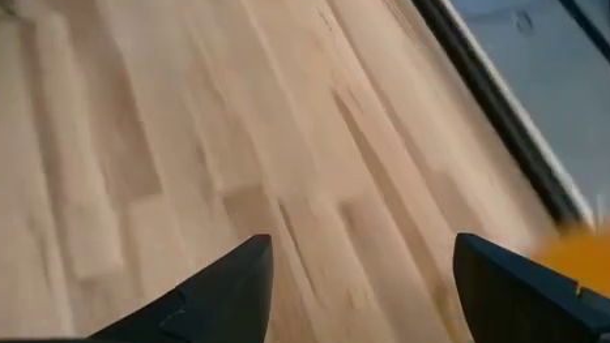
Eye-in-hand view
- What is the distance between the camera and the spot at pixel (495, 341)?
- That's 83 mm.
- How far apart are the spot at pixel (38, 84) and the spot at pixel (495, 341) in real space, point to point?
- It comes to 446 mm.
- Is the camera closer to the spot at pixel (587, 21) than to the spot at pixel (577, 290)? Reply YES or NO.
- NO
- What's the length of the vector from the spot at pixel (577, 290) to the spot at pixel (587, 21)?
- Estimated: 2059 mm.
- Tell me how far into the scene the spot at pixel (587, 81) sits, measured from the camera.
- Maybe 1547 mm.
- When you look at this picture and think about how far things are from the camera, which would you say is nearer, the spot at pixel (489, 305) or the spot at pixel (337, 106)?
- the spot at pixel (489, 305)
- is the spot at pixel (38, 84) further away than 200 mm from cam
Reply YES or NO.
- YES
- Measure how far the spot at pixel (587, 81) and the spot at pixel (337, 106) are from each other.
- 1562 mm or so.
